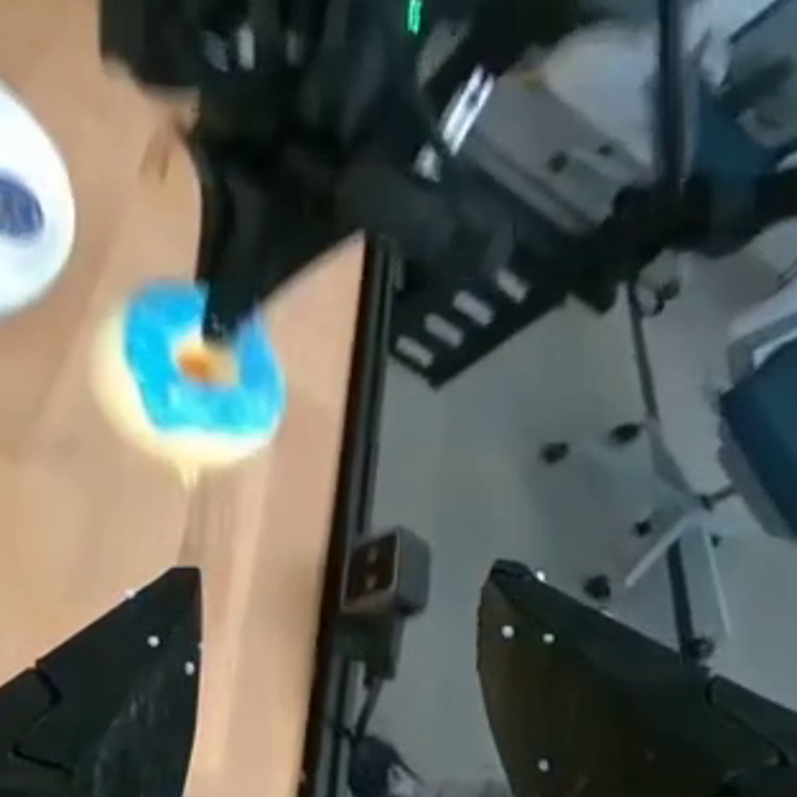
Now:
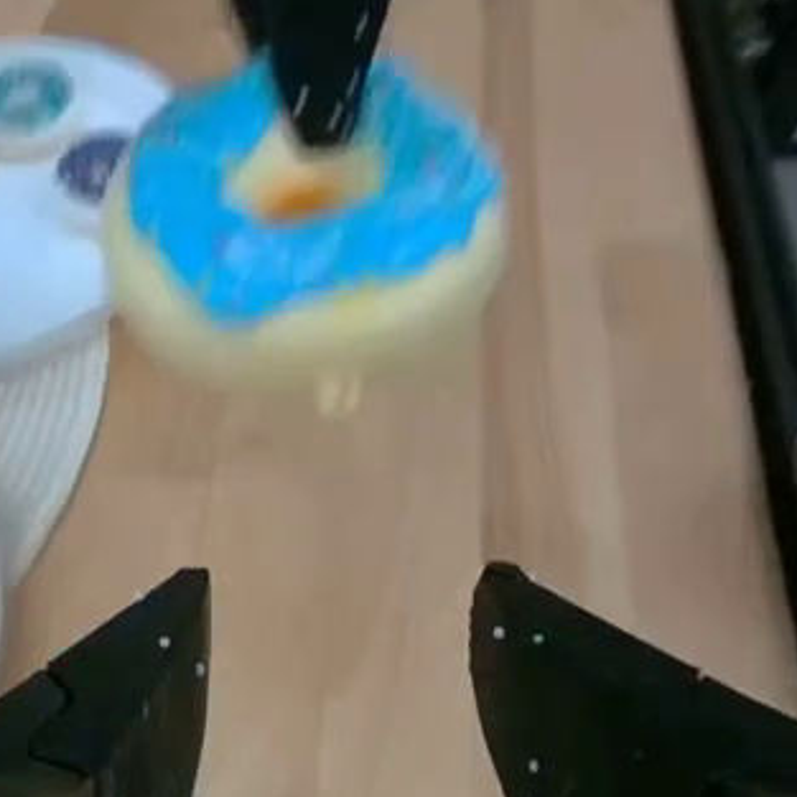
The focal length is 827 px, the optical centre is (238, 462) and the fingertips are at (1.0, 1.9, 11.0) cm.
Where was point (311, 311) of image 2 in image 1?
[196, 437]
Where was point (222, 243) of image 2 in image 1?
[165, 382]
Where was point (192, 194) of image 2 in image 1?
[157, 348]
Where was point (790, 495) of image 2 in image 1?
[337, 577]
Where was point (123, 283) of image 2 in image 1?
[108, 379]
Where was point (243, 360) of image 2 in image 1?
[158, 448]
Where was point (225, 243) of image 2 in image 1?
[167, 383]
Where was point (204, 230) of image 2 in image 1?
[158, 370]
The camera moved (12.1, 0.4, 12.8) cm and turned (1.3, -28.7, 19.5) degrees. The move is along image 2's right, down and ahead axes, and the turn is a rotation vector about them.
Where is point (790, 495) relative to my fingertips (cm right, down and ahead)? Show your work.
In image 1: (337, 577)
Lens distortion: too large to triangulate
Depth by eye ≈ 27.2 cm
Right of the camera ≈ 18.4 cm
Down from the camera ≈ 1.1 cm
From the fingertips = (right, down, depth) - fingertips = (18.4, 1.1, 27.2) - (1.0, 1.9, 11.0) = (17.4, -0.8, 16.2) cm
Is that point where the fingertips would close? no
